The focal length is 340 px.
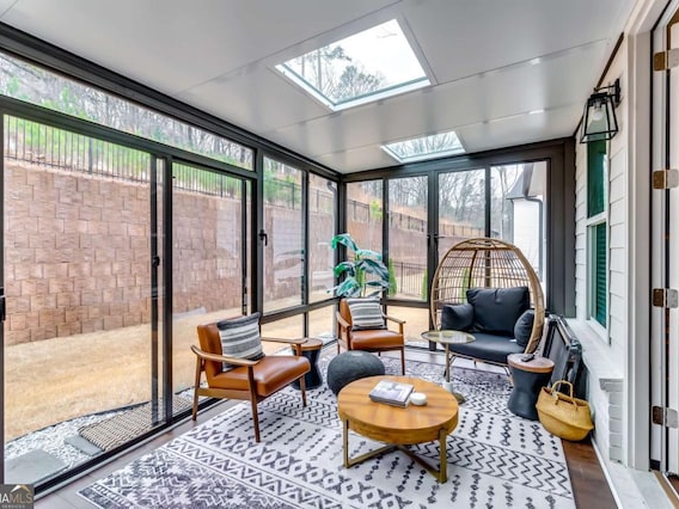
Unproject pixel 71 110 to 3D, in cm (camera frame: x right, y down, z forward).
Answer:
(-170, -91, 214)

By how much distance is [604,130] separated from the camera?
7.42ft

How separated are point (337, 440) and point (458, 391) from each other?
1.44 m

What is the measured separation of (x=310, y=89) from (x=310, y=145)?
1291 millimetres

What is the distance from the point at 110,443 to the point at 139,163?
2004 millimetres

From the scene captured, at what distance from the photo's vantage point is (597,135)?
7.69ft

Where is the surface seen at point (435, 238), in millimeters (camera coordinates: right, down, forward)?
(1316, -220, 4600)

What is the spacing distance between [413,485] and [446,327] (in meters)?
2.06

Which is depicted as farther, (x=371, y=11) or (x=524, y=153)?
(x=524, y=153)

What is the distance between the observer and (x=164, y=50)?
2.08 meters

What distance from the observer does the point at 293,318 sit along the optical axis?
14.2 ft

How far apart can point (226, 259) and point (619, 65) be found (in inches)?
132

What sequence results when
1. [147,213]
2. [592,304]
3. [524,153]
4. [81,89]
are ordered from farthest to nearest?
[524,153] > [592,304] > [147,213] > [81,89]

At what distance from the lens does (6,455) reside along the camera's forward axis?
6.29 feet

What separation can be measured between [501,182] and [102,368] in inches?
177

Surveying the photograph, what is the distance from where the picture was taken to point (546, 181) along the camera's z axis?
157 inches

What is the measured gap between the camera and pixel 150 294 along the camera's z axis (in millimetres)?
2626

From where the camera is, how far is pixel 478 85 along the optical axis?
2.52m

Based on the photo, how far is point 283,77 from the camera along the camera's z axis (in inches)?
94.7

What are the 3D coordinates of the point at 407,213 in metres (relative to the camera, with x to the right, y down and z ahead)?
(0.98, -0.60, 4.87)

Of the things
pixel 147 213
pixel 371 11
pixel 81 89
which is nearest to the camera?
pixel 371 11

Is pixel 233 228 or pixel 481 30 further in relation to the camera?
pixel 233 228

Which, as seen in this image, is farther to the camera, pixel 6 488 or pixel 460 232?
pixel 460 232
